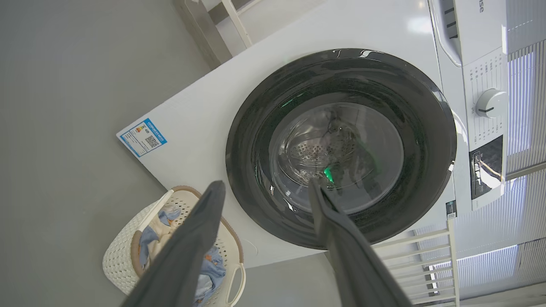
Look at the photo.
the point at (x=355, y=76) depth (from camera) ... 0.35 metres
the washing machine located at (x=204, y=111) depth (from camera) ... 0.43 metres
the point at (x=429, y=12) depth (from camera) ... 0.31 metres
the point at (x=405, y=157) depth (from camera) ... 0.43 metres
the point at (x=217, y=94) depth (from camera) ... 0.41 metres
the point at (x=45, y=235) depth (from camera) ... 0.33 metres
